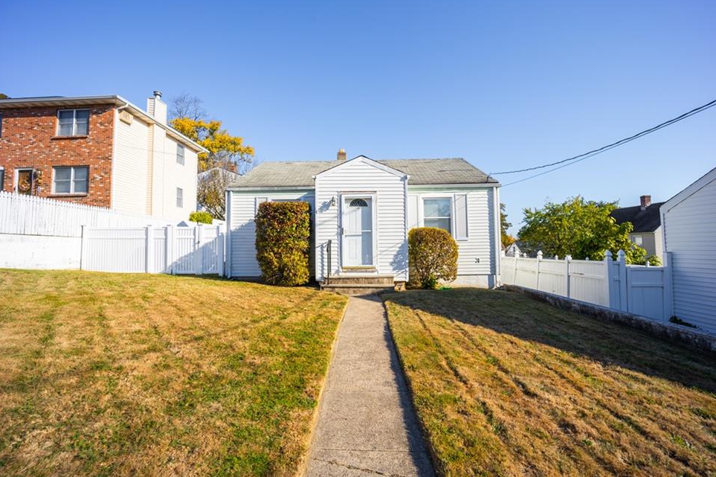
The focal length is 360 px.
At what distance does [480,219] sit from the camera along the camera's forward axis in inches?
541

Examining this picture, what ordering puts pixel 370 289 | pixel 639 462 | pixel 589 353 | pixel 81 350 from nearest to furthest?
1. pixel 639 462
2. pixel 81 350
3. pixel 589 353
4. pixel 370 289

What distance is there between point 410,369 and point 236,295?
5732 millimetres

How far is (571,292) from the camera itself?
9.86 meters

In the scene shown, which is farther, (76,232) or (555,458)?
(76,232)

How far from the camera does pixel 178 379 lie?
4.31 m

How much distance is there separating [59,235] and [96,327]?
8.86 metres

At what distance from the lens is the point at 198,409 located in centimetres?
369

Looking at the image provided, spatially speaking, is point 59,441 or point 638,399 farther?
point 638,399

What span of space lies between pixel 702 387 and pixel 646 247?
1270 inches

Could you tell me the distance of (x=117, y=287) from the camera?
8.26 meters

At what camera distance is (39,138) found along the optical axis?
1698cm

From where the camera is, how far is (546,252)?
17.7 m

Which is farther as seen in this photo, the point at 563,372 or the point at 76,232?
the point at 76,232

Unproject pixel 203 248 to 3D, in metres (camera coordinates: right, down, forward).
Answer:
(-5.93, 0.36, 13.88)

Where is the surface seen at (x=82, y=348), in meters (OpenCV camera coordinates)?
(-3.66, 1.46, 4.84)

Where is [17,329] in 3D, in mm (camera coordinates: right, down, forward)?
(-4855, 1291, 5184)

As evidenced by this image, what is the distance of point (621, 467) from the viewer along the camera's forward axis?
2.91 metres

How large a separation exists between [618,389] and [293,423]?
389 centimetres

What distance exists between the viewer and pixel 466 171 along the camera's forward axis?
1462cm

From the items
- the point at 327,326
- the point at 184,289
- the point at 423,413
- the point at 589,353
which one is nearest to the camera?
the point at 423,413

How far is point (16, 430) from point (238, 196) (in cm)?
1145

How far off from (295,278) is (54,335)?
7301 mm
